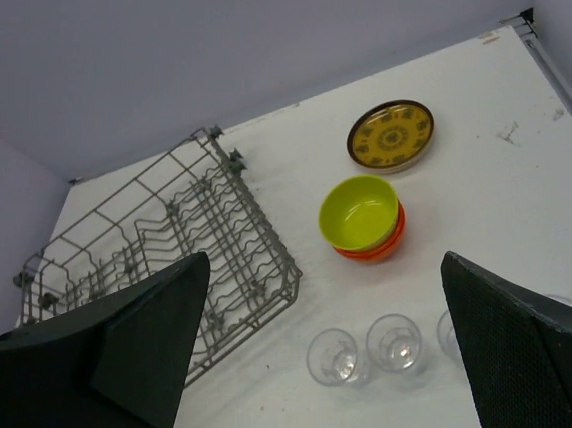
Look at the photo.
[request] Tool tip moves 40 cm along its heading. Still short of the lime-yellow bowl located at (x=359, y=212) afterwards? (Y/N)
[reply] N.
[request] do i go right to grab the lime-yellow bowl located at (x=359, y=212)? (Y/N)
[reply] Y.
